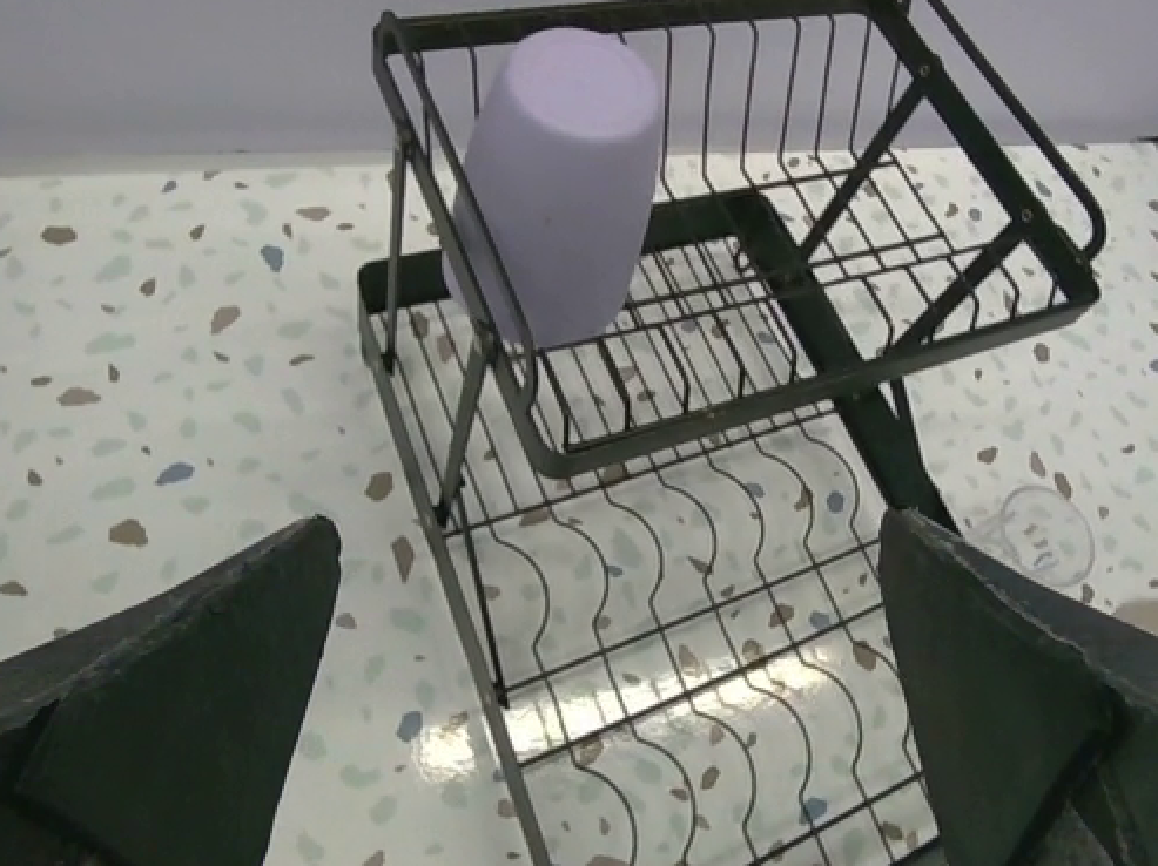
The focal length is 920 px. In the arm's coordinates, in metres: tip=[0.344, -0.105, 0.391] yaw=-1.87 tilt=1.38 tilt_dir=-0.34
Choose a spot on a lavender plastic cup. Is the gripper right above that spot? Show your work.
Lavender plastic cup: at (564, 146)
Spot straight below the gripper: (463, 791)
Offset right in the picture ≈ -0.004 m
Offset up in the picture ≈ 0.155 m
Picture right, in the arm's axes = (cos(yaw), sin(yaw)) = (cos(-1.87), sin(-1.87)) = (-0.295, -0.956)
Picture up, in the arm's axes = (-sin(yaw), cos(yaw)) = (0.956, -0.295)
Move = offset right * picture right + offset up * picture up = -0.004 * (-0.295, -0.956) + 0.155 * (0.956, -0.295) = (0.149, -0.042) m
New position = tip + move = (0.344, -0.105) + (0.149, -0.042) = (0.493, -0.147) m
Distance to move = sqrt(0.149^2 + (-0.042)^2) = 0.155 m
Lined up (within 0.02 m)? 0.155 >= 0.02, so no
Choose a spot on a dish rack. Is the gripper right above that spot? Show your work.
Dish rack: at (663, 491)
Spot straight below the gripper: (463, 791)
Offset right in the picture ≈ 0.105 m
Offset up in the picture ≈ 0.176 m
Picture right, in the arm's axes = (cos(yaw), sin(yaw)) = (cos(-1.87), sin(-1.87)) = (-0.295, -0.956)
Picture up, in the arm's axes = (-sin(yaw), cos(yaw)) = (0.956, -0.295)
Move = offset right * picture right + offset up * picture up = 0.105 * (-0.295, -0.956) + 0.176 * (0.956, -0.295) = (0.137, -0.152) m
New position = tip + move = (0.344, -0.105) + (0.137, -0.152) = (0.481, -0.257) m
Distance to move = sqrt(0.137^2 + (-0.152)^2) = 0.205 m
Lined up (within 0.02 m)? 0.205 >= 0.02, so no
